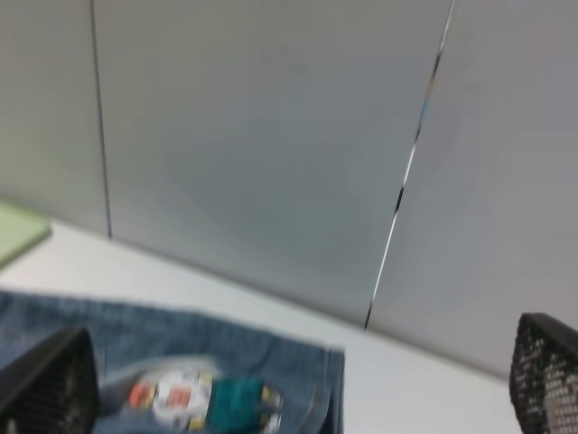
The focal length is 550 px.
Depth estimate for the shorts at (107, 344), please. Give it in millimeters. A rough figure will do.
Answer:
608 mm
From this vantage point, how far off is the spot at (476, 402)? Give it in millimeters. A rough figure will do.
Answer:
633 mm
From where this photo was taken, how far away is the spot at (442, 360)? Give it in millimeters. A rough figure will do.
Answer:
681 mm
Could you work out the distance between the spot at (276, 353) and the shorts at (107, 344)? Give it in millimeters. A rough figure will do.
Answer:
186 mm
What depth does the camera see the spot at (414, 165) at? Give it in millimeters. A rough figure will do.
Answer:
580 mm
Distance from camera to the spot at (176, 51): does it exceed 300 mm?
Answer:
yes
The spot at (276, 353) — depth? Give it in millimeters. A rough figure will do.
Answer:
625 mm
